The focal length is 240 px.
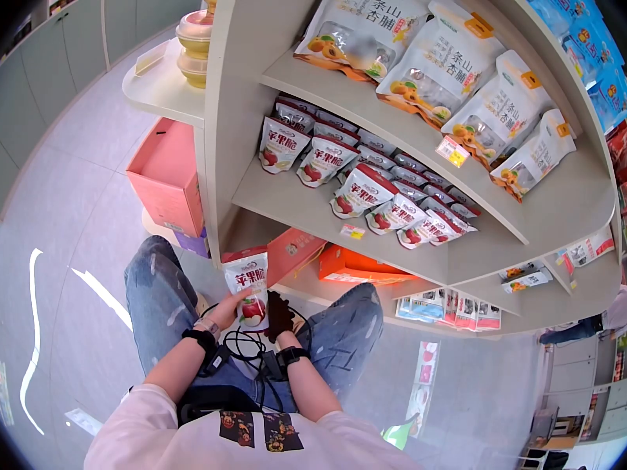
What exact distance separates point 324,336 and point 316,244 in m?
0.35

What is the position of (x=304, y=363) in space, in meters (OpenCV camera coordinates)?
(-0.020, 0.264, 0.444)

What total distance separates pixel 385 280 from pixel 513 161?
0.68 m

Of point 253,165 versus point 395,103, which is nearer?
point 395,103

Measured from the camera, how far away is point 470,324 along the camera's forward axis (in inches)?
42.36

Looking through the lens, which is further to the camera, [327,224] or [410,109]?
[327,224]

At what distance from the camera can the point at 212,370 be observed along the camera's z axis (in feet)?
1.30

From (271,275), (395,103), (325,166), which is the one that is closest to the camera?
(395,103)

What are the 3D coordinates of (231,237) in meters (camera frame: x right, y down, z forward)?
(-0.316, 0.007, 0.890)

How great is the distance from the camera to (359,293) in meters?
0.62

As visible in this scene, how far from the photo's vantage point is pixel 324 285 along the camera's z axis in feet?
3.30

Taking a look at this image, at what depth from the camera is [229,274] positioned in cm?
49.0

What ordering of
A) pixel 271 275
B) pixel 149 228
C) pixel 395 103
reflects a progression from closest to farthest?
pixel 395 103 → pixel 271 275 → pixel 149 228

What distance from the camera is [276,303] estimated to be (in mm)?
572

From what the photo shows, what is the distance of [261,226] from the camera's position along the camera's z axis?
2.865 ft

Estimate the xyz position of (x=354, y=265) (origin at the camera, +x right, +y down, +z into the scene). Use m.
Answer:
(0.136, 0.102, 0.798)

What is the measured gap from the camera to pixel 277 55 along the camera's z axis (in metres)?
0.33

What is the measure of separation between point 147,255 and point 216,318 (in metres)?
0.20

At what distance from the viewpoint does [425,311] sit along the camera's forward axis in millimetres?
988

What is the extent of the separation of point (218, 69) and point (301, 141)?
1.268ft

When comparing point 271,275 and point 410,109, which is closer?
point 410,109

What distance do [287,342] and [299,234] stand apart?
40.1 centimetres

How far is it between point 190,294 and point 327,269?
1.755 feet
